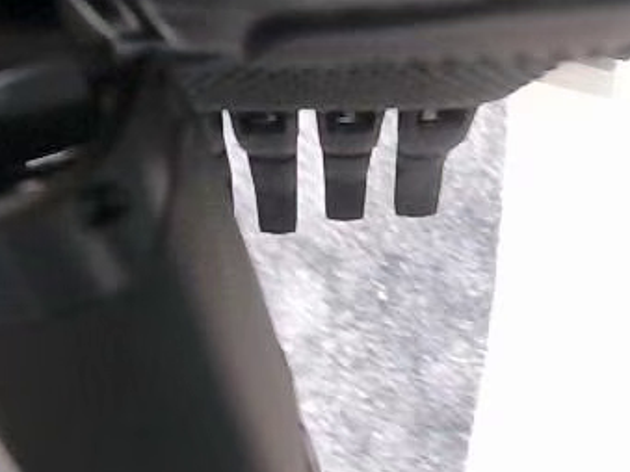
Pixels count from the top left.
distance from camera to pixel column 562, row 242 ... 26.0 inches
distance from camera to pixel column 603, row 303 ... 25.8 inches
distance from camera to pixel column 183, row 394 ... 2.5 inches
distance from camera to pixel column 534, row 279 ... 25.5 inches
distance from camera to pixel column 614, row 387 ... 25.2 inches
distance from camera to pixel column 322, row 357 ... 23.6 inches
